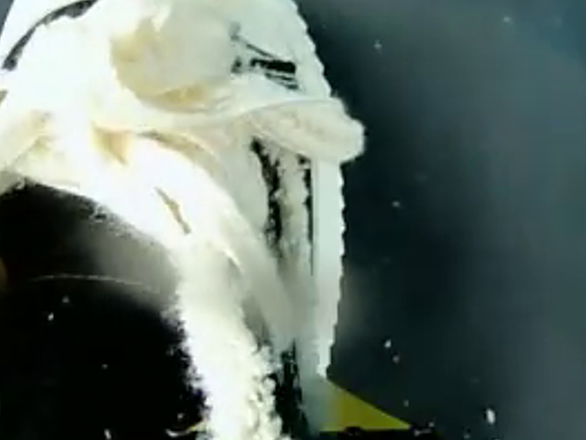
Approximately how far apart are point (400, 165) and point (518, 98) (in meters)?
0.05

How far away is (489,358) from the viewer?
5.50 inches

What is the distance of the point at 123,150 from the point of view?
7.3 cm

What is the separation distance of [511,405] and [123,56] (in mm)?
152

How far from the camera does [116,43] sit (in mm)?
72

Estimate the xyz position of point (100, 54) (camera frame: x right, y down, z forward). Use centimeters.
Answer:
(-3.2, -2.7, 7.0)

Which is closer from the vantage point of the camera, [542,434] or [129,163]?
[129,163]

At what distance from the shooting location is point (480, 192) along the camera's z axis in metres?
0.14

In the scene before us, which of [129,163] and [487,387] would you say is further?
[487,387]

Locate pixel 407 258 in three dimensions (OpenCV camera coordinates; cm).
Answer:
(3.6, 1.2, 14.4)

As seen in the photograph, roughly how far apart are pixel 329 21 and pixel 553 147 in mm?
88

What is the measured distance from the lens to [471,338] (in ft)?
0.46

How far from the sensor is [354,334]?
0.14 metres

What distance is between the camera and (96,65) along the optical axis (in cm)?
7.0

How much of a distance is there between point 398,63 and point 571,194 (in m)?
0.07

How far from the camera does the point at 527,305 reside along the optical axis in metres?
0.14

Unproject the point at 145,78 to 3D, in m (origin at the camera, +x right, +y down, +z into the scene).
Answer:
(-0.025, -0.024, 0.075)

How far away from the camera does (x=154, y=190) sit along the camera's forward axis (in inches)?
2.86

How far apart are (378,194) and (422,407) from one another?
0.233ft

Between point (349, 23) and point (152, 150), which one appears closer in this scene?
point (152, 150)
